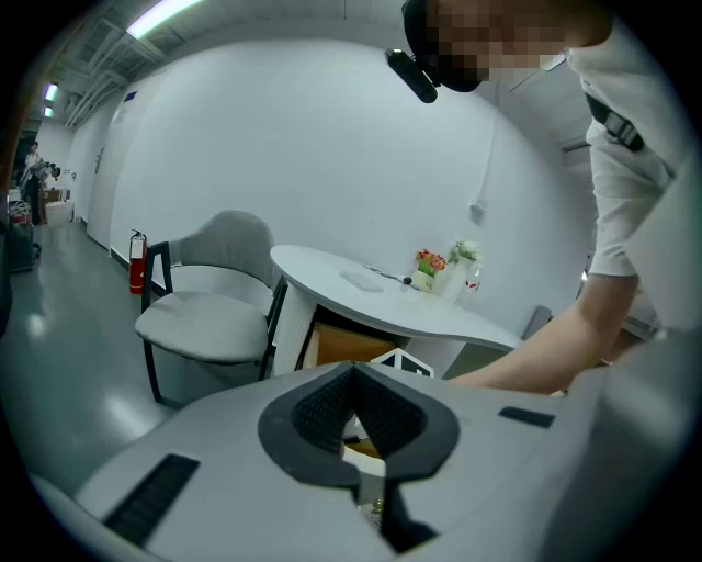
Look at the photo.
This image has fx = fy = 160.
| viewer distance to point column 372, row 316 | 9 in. |
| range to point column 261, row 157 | 28 in. |
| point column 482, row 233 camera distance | 32 in. |
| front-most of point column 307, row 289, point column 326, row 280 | Point column 307, row 289. |
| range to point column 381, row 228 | 32 in. |
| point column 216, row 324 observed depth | 18 in. |
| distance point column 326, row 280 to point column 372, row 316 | 5 in. |
